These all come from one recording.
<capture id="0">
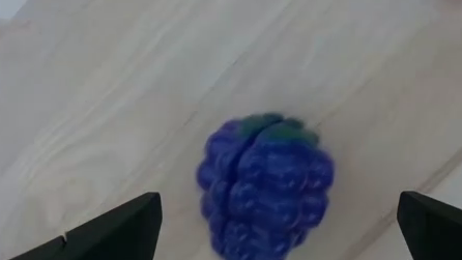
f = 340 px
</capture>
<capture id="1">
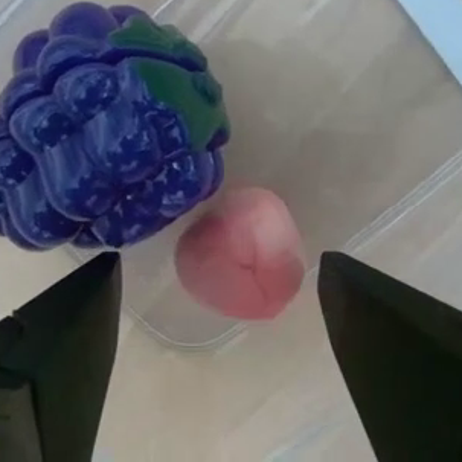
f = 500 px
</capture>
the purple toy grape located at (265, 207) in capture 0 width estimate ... 1.9 inches.
